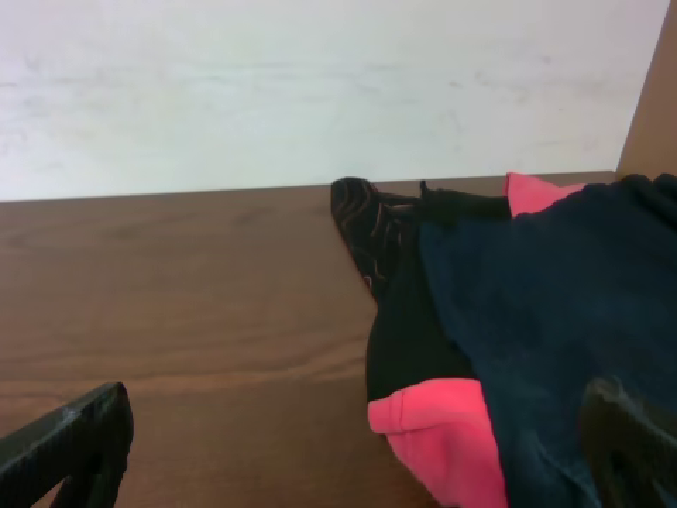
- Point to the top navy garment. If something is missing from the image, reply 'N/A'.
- [610, 325]
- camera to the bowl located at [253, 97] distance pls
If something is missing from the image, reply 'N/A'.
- N/A
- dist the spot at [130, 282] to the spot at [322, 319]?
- That's roughly 18.6 centimeters.
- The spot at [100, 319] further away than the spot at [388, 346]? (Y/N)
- Y
